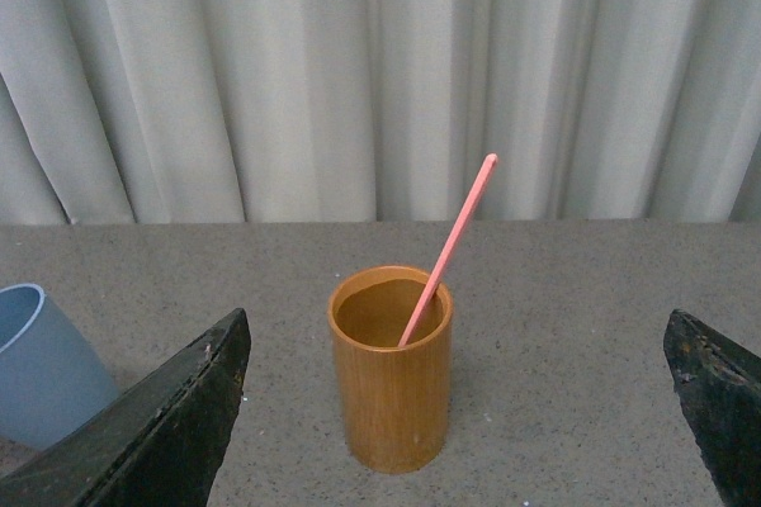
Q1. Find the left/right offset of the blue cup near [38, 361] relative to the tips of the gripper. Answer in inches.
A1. I'd say 10 inches to the left.

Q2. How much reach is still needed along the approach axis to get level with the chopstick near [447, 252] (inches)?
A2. About 8 inches, forward only.

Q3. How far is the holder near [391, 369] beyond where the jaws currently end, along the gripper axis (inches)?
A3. Roughly 6 inches ahead of the tips.

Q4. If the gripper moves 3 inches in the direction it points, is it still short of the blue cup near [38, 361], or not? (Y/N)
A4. Y

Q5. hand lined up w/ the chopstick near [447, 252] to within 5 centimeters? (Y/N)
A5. N

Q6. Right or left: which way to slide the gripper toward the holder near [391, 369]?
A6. The holder near [391, 369]? left.

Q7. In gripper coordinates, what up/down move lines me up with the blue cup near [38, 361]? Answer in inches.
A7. Move the gripper 7 inches down.

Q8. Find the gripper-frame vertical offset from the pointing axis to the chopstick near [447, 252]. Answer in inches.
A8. The gripper should go 5 inches down.

